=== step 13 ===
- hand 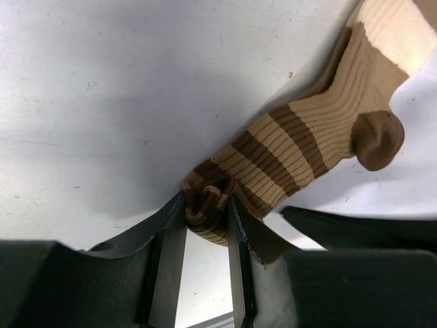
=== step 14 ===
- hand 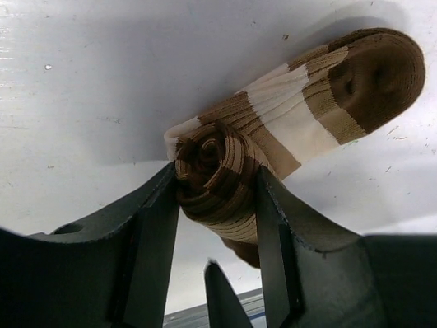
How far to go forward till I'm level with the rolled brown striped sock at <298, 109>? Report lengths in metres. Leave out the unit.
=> 0.026
